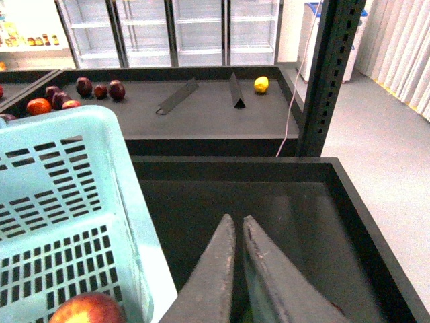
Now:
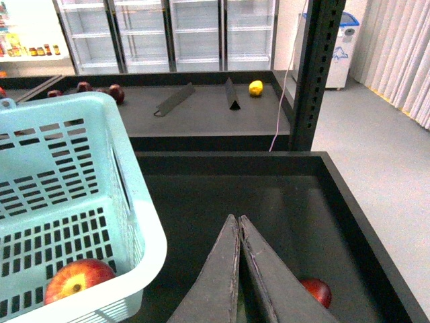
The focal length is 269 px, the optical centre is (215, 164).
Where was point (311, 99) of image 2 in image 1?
[323, 103]
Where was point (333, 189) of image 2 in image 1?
[345, 199]
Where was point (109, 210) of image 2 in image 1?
[113, 229]
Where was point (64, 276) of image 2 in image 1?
[64, 316]
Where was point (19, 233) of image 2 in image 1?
[18, 256]
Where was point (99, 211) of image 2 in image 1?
[102, 230]
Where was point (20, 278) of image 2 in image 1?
[19, 308]
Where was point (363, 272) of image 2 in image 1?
[378, 291]
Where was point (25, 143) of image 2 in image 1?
[18, 164]
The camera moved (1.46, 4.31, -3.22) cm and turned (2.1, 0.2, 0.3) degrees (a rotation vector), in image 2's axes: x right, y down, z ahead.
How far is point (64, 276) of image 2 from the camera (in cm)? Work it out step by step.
In image 1: (64, 316)
Lens distortion: small
Without the rotation = (64, 316) rotated by (-2.1, -0.2, -0.3) degrees = (60, 330)
Parallax in y = 330 - 276 = 54 px
Pixels from centre = 330 - 164 = 166 px
Depth = (focal length * move down - pixels from centre * move ahead) / parallax = (269 * 4.31 - 166 * (-3.22)) / 54 = (1159.39 - (-534.52)) / 54 = 1693.91 / 54 = 31.4 cm
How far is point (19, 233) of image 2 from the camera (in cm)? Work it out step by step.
In image 1: (18, 256)
Lens distortion: small
Without the rotation = (18, 256) rotated by (-2.1, -0.2, -0.3) degrees = (14, 268)
Parallax in y = 268 - 233 = 35 px
Pixels from centre = 268 - 164 = 104 px
Depth = (focal length * move down - pixels from centre * move ahead) / parallax = (269 * 4.31 - 104 * (-3.22)) / 35 = (1159.39 - (-334.88)) / 35 = 1494.27 / 35 = 42.7 cm
